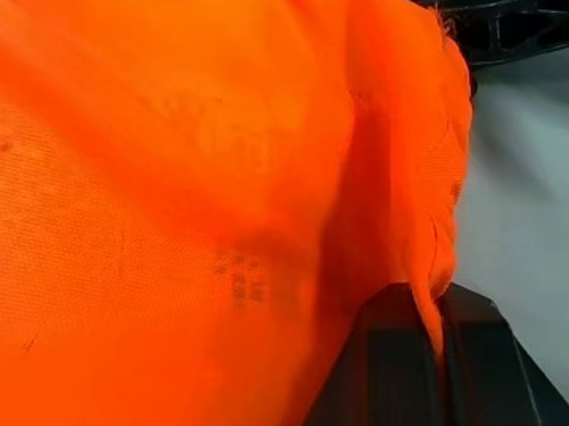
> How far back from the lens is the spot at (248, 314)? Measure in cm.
Around 9.7 centimeters.
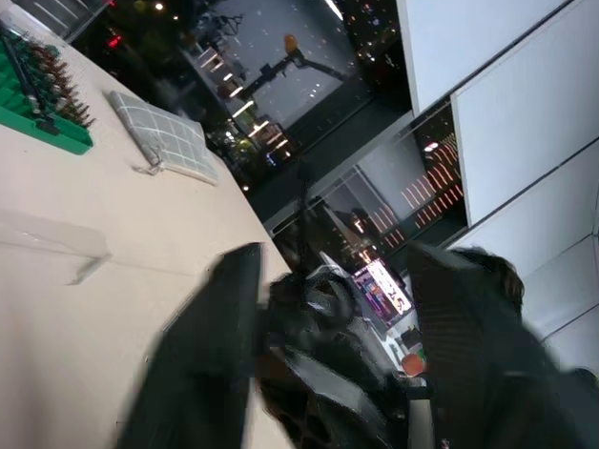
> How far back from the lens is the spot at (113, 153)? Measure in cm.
Around 41.9 centimeters.
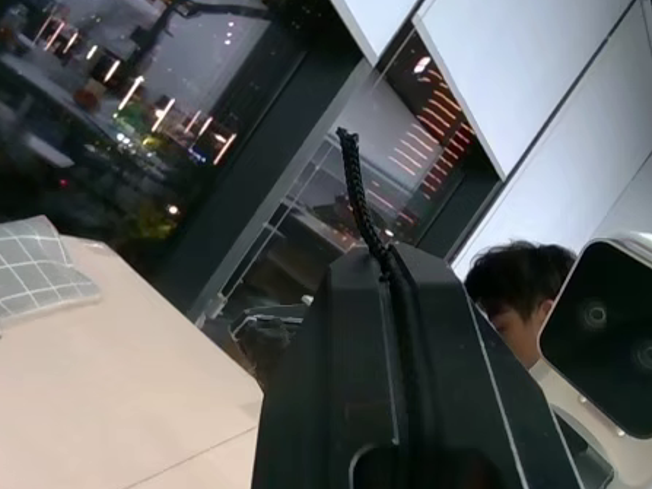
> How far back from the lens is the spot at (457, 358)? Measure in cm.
Around 6.7 centimeters.
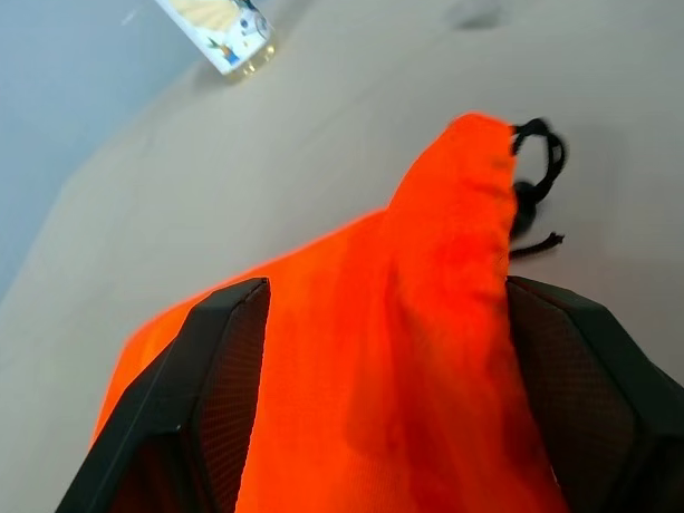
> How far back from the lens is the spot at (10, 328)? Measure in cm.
Around 38.9 centimeters.
